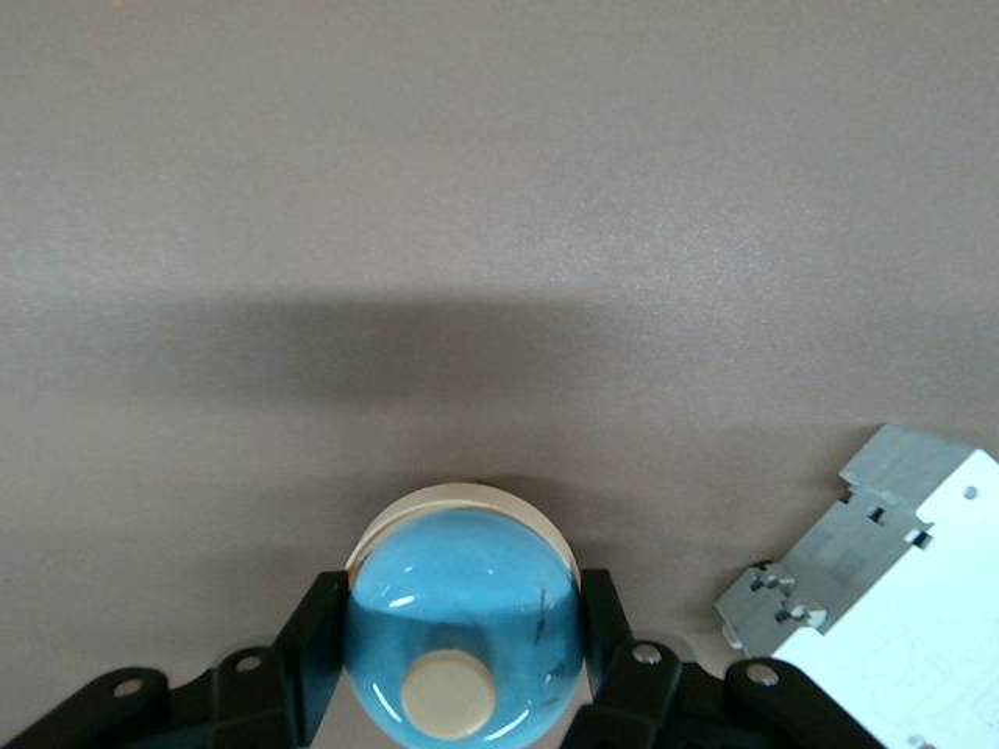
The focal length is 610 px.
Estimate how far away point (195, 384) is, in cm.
17.5
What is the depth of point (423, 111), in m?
0.164
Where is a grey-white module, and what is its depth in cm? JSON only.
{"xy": [873, 546], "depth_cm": 14.7}
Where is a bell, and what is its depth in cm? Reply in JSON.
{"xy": [462, 640], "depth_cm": 12.7}
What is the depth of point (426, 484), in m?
0.176
